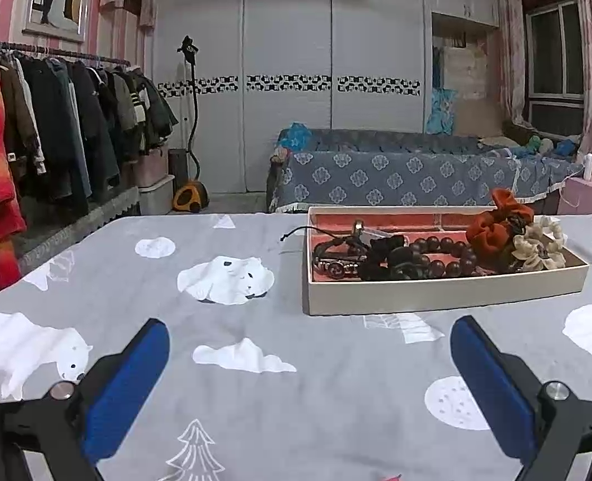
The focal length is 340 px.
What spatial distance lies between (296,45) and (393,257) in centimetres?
339.7

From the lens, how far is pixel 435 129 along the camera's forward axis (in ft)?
10.968

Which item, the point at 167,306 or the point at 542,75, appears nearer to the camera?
the point at 167,306

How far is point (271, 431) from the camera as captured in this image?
0.615 ft

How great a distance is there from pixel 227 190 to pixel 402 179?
240.9cm

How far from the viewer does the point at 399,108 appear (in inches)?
130.46

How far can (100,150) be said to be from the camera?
1.571 metres

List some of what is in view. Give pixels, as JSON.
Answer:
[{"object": "bracelets", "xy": [440, 256]}]

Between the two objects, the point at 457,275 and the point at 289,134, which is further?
the point at 289,134

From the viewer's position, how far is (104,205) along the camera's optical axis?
6.360ft

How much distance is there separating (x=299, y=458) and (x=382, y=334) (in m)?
0.140

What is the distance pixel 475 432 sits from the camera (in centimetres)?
16.9

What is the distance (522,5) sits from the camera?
237.5 cm

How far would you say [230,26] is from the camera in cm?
299.4

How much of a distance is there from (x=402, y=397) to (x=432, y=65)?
3855 mm

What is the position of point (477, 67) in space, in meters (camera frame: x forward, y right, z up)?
(3.152, 2.084, 1.959)

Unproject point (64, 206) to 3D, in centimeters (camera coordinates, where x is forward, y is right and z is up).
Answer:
(158.9, -129.9, 16.5)

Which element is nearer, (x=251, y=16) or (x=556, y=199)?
(x=556, y=199)
